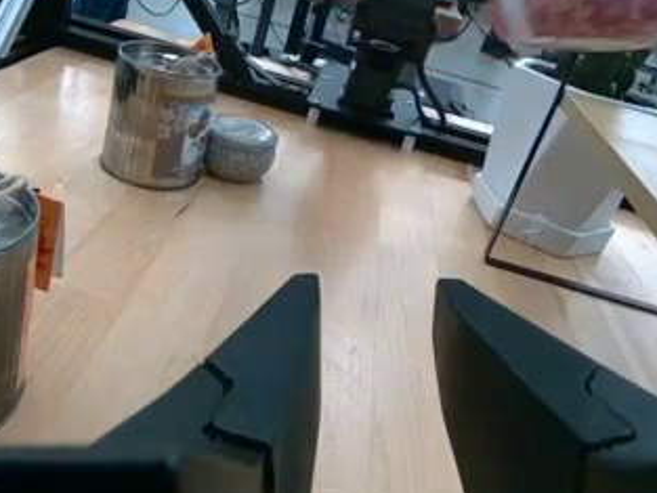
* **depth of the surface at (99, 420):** 30.0cm
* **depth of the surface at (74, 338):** 34.0cm
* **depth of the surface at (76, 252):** 40.2cm
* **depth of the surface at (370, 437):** 33.7cm
